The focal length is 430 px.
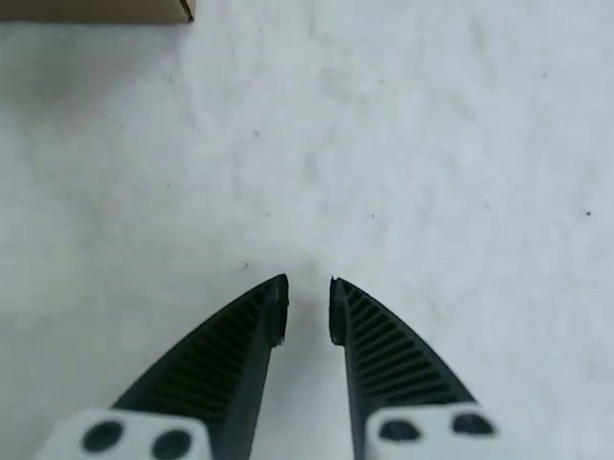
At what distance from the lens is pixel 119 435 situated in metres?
0.075

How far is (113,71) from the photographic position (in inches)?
6.79

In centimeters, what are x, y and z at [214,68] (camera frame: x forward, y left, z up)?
(17.2, 4.0, 6.4)

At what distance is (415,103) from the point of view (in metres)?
0.172

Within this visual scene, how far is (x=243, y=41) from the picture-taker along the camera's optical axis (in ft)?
0.566

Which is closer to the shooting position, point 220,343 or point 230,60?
point 220,343

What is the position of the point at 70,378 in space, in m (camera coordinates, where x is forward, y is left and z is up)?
(0.169, 0.096, -0.058)

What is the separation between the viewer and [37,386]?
170 mm

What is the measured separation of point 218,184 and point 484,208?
10.5 cm

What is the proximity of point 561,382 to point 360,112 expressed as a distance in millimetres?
132

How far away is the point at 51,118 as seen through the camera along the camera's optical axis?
0.172 metres

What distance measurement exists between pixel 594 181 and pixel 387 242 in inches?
3.35

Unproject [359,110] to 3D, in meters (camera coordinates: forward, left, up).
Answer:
(0.172, -0.017, 0.048)

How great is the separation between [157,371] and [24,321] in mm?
111

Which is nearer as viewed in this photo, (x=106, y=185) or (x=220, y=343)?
(x=220, y=343)

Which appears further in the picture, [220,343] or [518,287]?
[518,287]

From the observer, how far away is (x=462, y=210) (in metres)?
0.171

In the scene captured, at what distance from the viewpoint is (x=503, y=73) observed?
17.2cm

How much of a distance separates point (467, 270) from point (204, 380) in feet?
0.375

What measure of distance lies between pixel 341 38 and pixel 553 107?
0.290 ft

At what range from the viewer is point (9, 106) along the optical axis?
0.173 meters
